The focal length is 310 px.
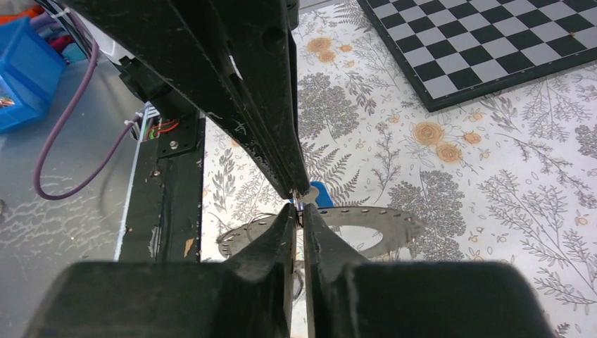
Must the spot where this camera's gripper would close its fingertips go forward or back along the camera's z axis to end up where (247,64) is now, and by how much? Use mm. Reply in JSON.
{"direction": "back", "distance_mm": 49}

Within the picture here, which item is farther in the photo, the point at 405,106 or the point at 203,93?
the point at 405,106

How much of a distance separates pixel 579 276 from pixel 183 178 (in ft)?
1.64

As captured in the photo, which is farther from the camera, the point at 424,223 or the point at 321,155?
the point at 321,155

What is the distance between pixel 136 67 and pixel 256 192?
9.60 inches

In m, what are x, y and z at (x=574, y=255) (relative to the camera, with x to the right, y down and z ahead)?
(0.278, 0.085, 0.307)

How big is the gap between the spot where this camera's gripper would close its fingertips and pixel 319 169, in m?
0.28

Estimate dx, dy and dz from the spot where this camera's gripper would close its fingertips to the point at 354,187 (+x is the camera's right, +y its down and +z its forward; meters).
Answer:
(0.071, 0.002, 0.254)

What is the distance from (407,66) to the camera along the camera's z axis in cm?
46.8

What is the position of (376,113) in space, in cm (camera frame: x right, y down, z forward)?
(11.4, -8.9, 45.8)

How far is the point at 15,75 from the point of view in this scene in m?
0.60

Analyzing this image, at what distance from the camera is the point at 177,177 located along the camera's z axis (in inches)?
18.83

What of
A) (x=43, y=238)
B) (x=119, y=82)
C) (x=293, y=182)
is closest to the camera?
(x=293, y=182)

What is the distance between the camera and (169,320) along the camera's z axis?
0.03 meters

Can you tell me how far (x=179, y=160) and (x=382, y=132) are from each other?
324mm

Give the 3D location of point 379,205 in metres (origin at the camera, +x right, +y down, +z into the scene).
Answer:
(0.098, 0.041, 0.381)

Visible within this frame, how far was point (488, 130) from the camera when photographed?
1.316 feet

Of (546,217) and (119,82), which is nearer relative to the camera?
(546,217)

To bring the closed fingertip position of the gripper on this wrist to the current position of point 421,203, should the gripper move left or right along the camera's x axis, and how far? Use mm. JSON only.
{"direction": "right", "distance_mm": 147}

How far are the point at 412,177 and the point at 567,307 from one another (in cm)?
19.5

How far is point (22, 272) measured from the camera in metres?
0.45

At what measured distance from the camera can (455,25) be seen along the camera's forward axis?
48.9 cm

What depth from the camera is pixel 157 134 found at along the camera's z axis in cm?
54.2

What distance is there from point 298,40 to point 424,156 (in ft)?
1.14

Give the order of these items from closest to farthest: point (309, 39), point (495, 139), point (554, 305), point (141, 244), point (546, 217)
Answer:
1. point (554, 305)
2. point (546, 217)
3. point (495, 139)
4. point (141, 244)
5. point (309, 39)

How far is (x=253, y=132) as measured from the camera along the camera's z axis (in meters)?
0.12

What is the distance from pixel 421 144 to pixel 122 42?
39.3 centimetres
